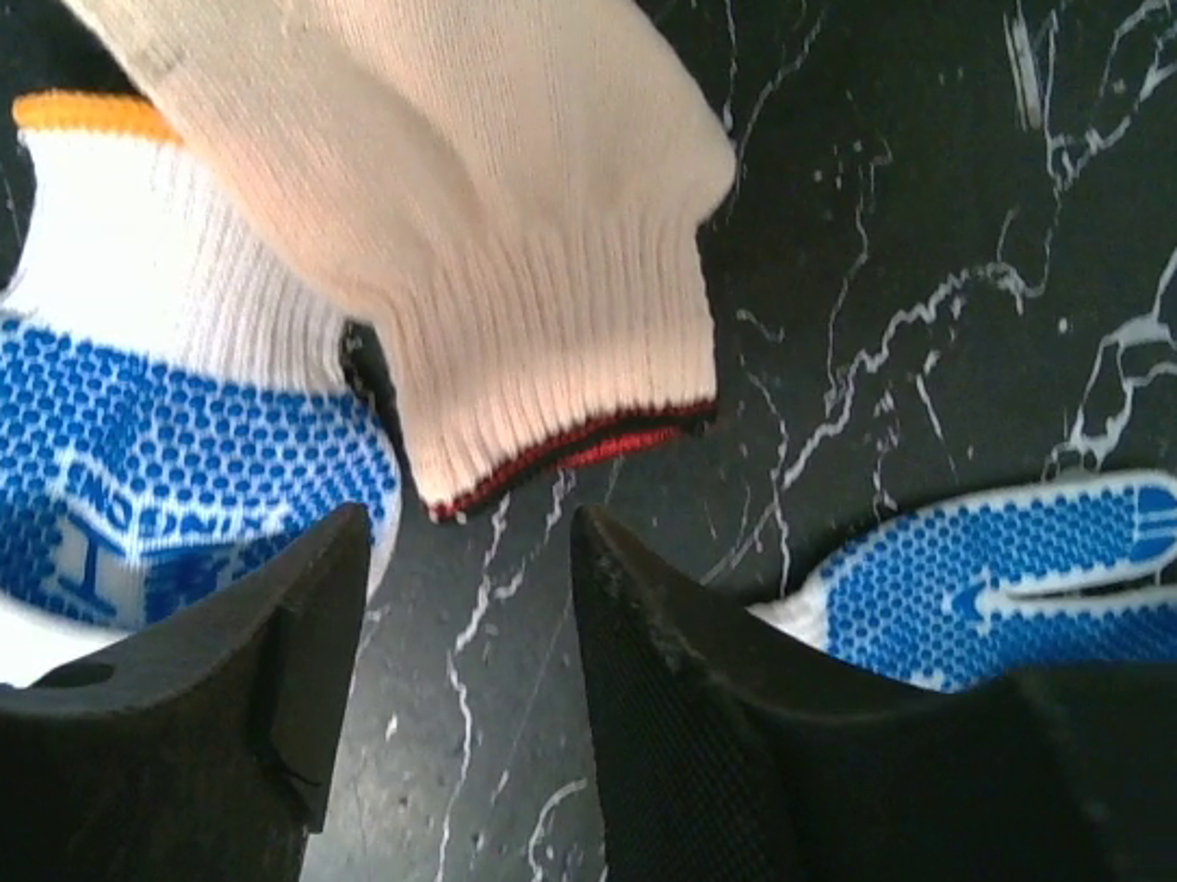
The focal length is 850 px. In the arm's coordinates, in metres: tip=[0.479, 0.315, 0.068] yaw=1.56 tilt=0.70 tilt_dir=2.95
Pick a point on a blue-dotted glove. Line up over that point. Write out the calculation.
Blue-dotted glove: pixel (72, 443)
Where the gripper would land: (455, 486)
Error right in the image ≈ -0.077 m
Error up in the image ≈ 0.007 m
Image right, in the arm's axes = (cos(yaw), sin(yaw)) = (cos(1.56), sin(1.56)) = (0.011, 1.000)
Image up, in the arm's axes = (-sin(yaw), cos(yaw)) = (-1.000, 0.011)
Move = error right × image right + error up × image up = -0.077 × (0.011, 1.000) + 0.007 × (-1.000, 0.011) = (-0.008, -0.077) m
New position = tip + move = (0.479, 0.315) + (-0.008, -0.077) = (0.471, 0.238) m
Distance to move = √((-0.008)² + (-0.077)²) = 0.077 m
Lined up before moving (within 0.02 m)? 0.077 ≥ 0.02, so no
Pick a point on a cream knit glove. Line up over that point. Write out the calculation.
Cream knit glove: pixel (443, 139)
Where the gripper would land: (455, 486)
Error right in the image ≈ -0.002 m
Error up in the image ≈ 0.067 m
Image right, in the arm's axes = (cos(yaw), sin(yaw)) = (cos(1.56), sin(1.56)) = (0.011, 1.000)
Image up, in the arm's axes = (-sin(yaw), cos(yaw)) = (-1.000, 0.011)
Move = error right × image right + error up × image up = -0.002 × (0.011, 1.000) + 0.067 × (-1.000, 0.011) = (-0.067, -0.001) m
New position = tip + move = (0.479, 0.315) + (-0.067, -0.001) = (0.412, 0.314) m
Distance to move = √((-0.067)² + (-0.001)²) = 0.067 m
Lined up before moving (within 0.02 m)? 0.067 ≥ 0.02, so no
